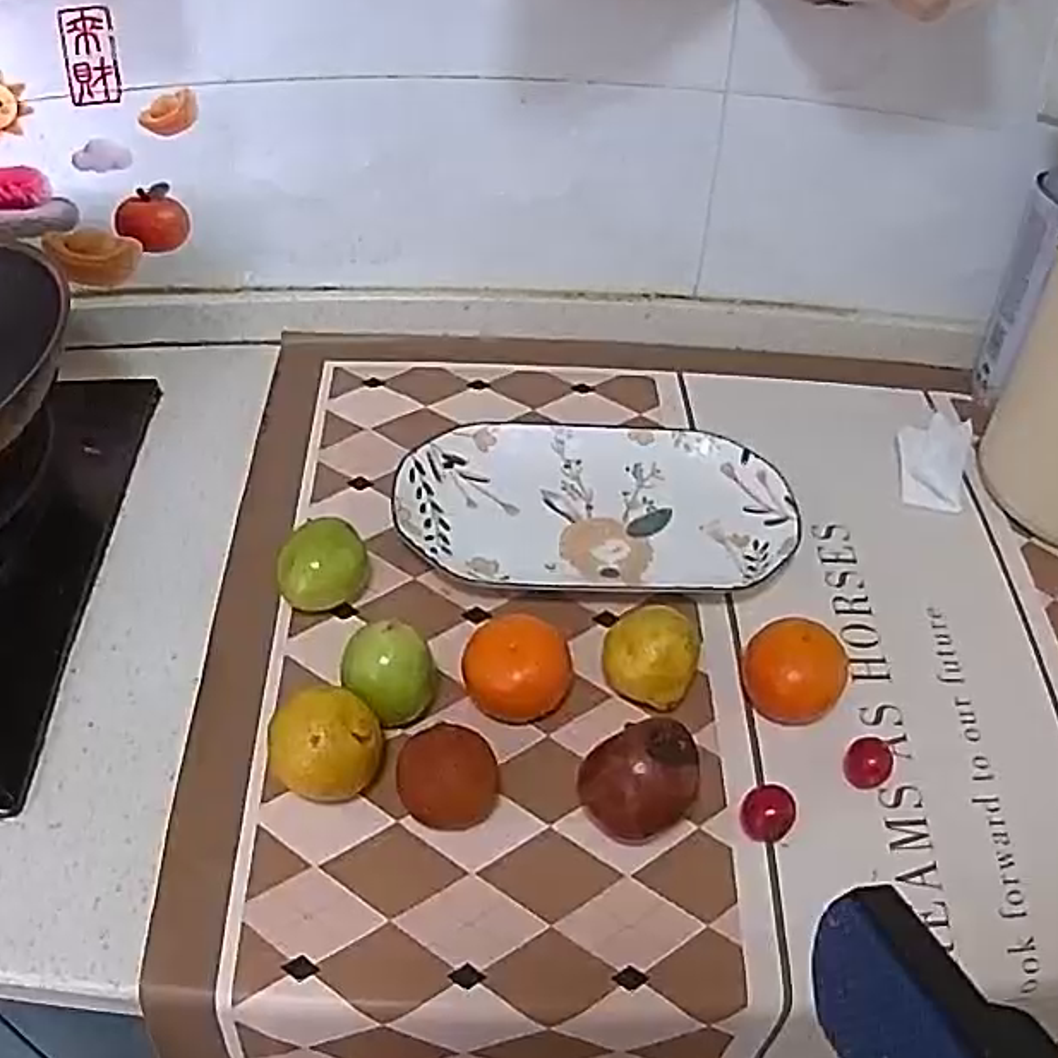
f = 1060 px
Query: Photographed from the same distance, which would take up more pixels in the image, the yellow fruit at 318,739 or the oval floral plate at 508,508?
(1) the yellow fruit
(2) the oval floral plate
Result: (2)
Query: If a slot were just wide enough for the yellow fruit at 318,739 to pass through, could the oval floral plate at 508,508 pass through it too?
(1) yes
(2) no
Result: (2)
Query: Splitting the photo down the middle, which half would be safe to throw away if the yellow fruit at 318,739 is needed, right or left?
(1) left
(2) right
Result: (2)
